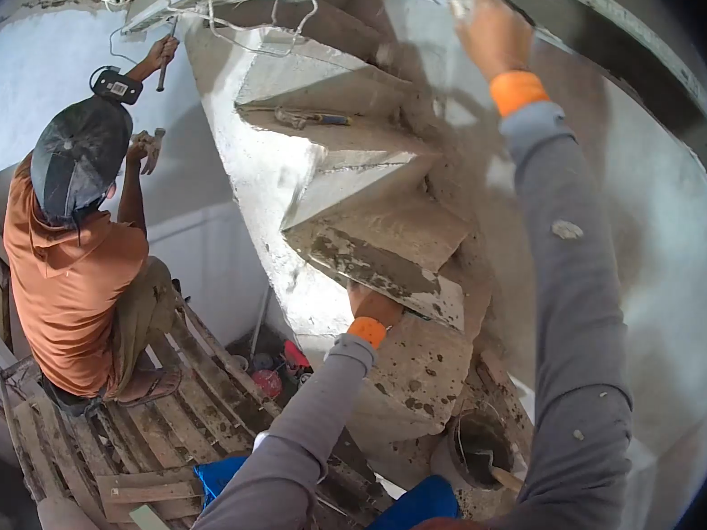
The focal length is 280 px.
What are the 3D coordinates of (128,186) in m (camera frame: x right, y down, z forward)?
(-0.649, -0.236, 0.587)

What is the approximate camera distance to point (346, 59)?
0.585 m

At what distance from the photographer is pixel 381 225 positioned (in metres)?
0.775

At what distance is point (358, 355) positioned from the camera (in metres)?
0.400

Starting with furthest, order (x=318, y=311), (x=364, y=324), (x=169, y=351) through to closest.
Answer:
(x=169, y=351) > (x=318, y=311) > (x=364, y=324)

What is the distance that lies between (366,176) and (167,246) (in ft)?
5.281

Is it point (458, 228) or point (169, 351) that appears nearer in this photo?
point (169, 351)

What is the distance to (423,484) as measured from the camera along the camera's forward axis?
1.864ft

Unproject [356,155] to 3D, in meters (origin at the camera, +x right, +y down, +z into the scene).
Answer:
(0.009, -0.217, 0.518)

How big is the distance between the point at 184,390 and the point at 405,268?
0.795 metres

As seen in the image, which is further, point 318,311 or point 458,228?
point 458,228

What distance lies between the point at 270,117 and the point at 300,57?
165 mm

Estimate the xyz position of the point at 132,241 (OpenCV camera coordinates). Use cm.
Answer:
(-43.6, -5.0, 42.1)

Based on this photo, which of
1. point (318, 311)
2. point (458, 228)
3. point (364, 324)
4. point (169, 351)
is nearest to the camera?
point (364, 324)

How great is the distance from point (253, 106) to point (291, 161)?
0.210 metres

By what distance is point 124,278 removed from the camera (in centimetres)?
42.1

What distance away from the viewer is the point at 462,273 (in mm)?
1115

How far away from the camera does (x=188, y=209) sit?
1.476m

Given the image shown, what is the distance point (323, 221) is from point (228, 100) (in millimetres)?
370

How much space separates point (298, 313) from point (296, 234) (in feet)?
0.580

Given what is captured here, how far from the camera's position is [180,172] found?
4.227ft

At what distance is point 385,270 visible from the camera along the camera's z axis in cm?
46.8
